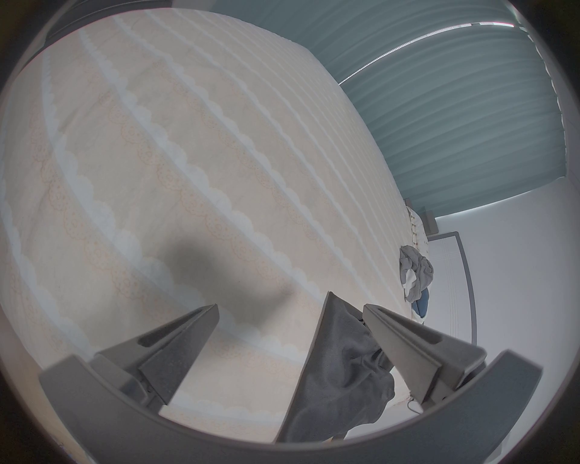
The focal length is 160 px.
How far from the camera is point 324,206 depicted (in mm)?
240

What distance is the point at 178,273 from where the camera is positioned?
0.097 m

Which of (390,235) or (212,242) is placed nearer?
(212,242)

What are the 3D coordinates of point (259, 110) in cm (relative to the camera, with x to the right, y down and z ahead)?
(-4.3, -17.3, 18.7)

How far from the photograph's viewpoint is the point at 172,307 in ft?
0.286

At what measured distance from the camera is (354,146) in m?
0.460

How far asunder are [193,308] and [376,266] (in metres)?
0.379

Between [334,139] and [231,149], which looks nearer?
[231,149]

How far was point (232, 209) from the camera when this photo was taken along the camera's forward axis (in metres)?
0.138

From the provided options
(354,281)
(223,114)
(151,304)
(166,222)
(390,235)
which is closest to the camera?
(151,304)

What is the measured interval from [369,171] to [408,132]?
1.071 meters

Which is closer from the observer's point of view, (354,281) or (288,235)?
(288,235)

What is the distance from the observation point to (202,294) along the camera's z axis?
0.345 ft

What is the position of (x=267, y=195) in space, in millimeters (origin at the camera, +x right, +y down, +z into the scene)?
(-23, -40, 169)

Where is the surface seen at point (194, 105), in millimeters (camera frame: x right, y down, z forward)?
(-102, -136, 123)

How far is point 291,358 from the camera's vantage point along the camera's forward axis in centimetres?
14.0

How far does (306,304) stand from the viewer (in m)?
0.174

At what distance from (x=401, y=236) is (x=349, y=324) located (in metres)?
0.683

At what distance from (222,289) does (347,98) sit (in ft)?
3.906

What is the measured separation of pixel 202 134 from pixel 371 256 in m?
0.373

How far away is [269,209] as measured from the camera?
16.7 cm

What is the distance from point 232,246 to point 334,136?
37.3 centimetres

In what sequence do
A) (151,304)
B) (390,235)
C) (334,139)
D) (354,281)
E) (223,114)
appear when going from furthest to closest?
1. (390,235)
2. (334,139)
3. (354,281)
4. (223,114)
5. (151,304)
